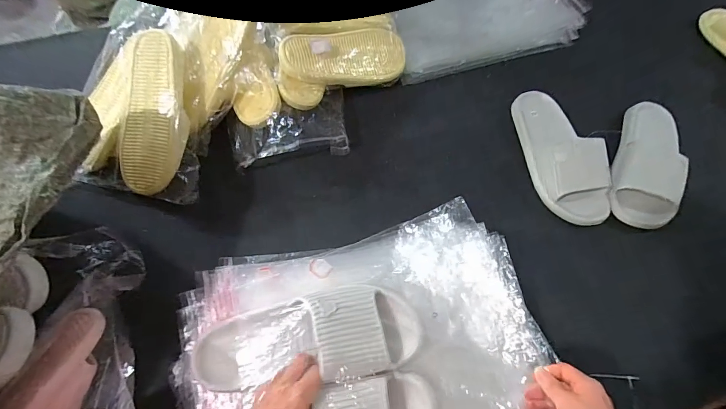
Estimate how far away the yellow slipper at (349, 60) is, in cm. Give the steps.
Edges: (278, 62), (405, 55)
Physical size across the view ≈ 23.6 cm
Size in the image = √((405 − 278)² + (62 − 55)²) = 127 px
Focal length ≈ 360 px
Depth = focal length × physical size / size in the image = 360 × 23.6 / 127 = 66.9 cm
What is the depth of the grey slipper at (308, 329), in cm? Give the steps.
Edges: (192, 368), (416, 317)
Physical size across the view ≈ 27.9 cm
Size in the image = √((416 − 192)² + (368 − 317)²) = 230 px
Depth = focal length × physical size / size in the image = 360 × 27.9 / 230 = 43.7 cm
